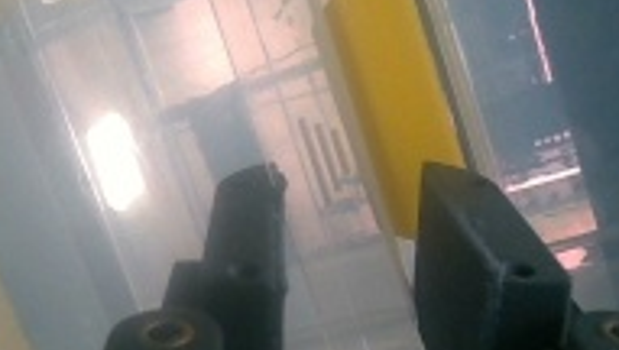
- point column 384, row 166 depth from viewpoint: 94 mm.
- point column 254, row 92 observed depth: 92 mm.
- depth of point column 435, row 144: 94 mm.
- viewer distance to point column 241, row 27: 90 mm.
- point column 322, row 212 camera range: 95 mm.
